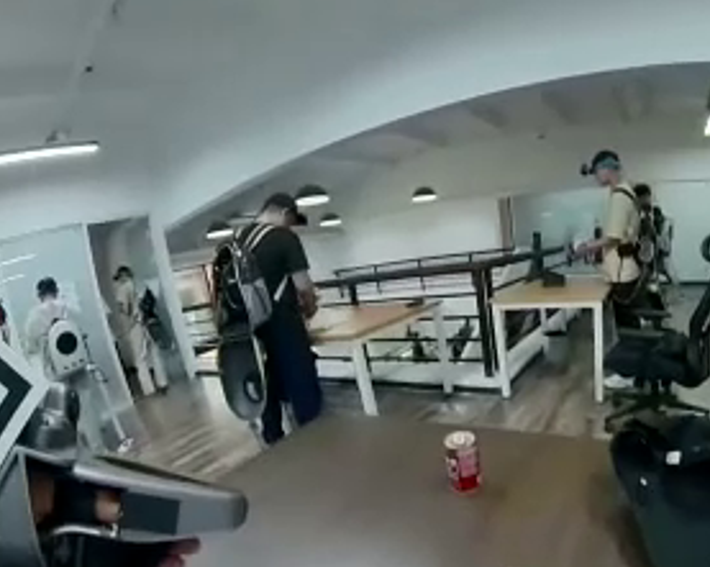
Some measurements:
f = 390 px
Q1. Camera-wise, the point at (x=347, y=75) or the point at (x=398, y=437), which is closer?
A1. The point at (x=398, y=437)

Q2. Give me the depth of the point at (x=326, y=365).
A2. Roughly 13.6 ft

Q3. What depth would a depth sensor at the camera report for the point at (x=631, y=321)?
A3. Roughly 7.2 ft

Q4. Guess how far the point at (x=303, y=157) is from the lens.
A4. Roughly 12.1 ft

